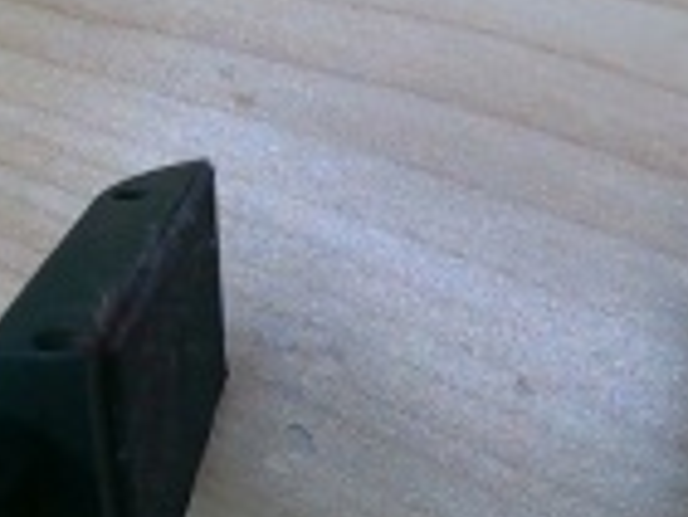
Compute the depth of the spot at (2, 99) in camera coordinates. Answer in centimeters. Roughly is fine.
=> Depth: 12 cm.
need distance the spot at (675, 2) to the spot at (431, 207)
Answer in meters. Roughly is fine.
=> About 0.04 m apart.
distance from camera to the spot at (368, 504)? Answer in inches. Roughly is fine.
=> Around 4 in.
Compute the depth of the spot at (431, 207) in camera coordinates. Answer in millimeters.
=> Close to 116 mm.
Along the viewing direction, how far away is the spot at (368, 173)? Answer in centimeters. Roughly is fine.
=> Around 12 cm.
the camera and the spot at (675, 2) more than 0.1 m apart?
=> Yep
